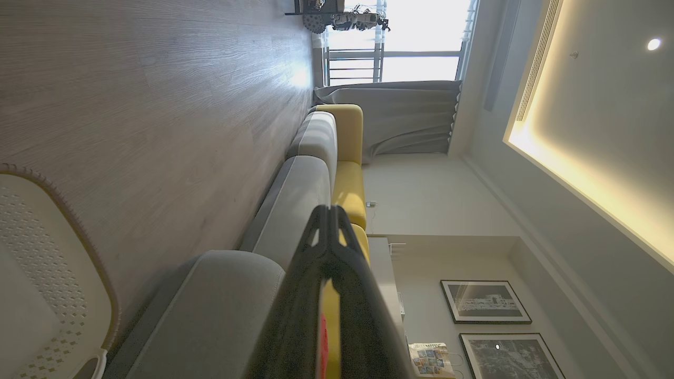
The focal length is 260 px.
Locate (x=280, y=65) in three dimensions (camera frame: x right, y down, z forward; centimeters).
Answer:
(-39.5, -84.3, 185.6)

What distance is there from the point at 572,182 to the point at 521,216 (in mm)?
645

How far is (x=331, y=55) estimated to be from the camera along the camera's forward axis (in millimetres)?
3581

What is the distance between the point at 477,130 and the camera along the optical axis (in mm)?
4036

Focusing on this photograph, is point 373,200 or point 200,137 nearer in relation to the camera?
point 200,137

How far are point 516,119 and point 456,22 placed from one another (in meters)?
1.537

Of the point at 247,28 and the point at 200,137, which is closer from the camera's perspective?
the point at 200,137

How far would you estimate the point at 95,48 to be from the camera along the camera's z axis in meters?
0.482

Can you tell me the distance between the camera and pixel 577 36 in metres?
2.449

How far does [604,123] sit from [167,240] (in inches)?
132.06

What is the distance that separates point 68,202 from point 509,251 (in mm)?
3354

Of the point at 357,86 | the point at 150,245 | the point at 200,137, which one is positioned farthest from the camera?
the point at 357,86

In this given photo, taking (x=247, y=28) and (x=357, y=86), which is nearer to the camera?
(x=247, y=28)

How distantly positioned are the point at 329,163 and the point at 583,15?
290.6cm

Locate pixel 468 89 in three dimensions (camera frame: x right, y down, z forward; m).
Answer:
(1.989, -1.375, 3.817)

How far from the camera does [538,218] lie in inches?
110.18

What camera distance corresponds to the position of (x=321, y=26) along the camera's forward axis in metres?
2.880

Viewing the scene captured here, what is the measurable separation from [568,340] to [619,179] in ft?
4.682

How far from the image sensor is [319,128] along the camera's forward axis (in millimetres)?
2294

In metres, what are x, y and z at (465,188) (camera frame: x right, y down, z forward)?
(1.712, 0.086, 3.384)

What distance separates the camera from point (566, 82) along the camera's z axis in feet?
8.578

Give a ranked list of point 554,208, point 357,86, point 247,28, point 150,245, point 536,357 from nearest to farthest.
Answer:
point 150,245
point 247,28
point 536,357
point 554,208
point 357,86

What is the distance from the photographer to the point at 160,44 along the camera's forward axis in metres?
0.665
